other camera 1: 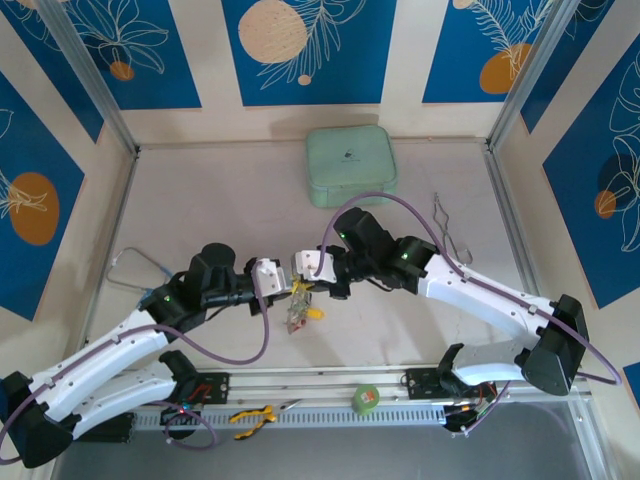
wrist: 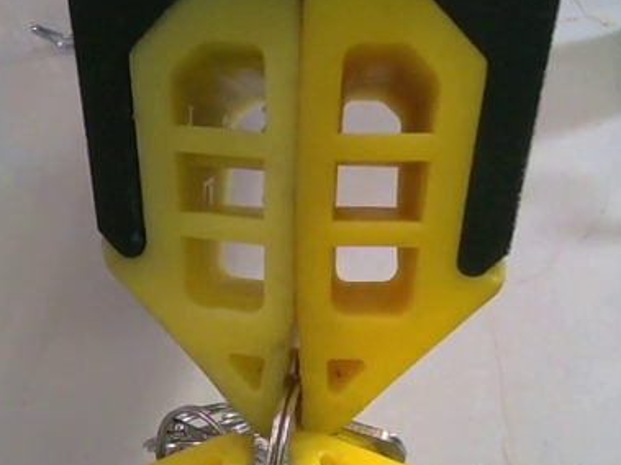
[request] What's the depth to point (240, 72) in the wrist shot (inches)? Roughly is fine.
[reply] 3 in.
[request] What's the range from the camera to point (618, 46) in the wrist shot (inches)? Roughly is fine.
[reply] 17 in.
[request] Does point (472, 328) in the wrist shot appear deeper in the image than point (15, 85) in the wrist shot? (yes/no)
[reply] No.
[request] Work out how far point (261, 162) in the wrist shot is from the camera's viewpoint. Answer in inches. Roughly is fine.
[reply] 3 in.
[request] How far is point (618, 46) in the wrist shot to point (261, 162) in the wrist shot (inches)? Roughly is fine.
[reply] 16 in.
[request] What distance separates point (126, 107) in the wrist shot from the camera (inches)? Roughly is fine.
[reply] 3 in.
